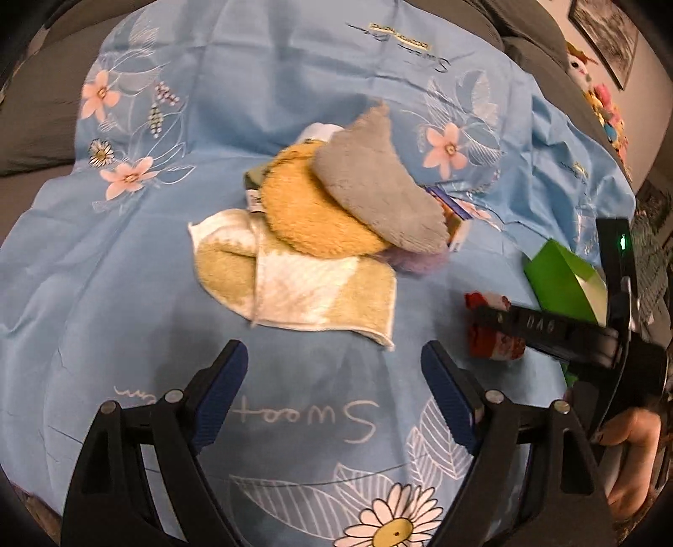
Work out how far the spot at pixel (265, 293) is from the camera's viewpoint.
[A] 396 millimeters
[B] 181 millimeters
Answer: B
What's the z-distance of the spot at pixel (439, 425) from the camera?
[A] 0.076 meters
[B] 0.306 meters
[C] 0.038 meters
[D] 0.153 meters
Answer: D
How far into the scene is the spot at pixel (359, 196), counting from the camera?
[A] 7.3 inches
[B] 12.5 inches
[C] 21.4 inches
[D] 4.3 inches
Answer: A
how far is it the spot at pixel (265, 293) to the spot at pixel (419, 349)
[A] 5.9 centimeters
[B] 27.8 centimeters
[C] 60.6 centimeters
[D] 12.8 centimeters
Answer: D
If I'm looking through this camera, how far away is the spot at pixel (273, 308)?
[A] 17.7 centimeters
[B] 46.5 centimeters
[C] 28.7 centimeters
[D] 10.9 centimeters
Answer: A
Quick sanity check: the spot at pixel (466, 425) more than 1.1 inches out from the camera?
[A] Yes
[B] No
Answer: A
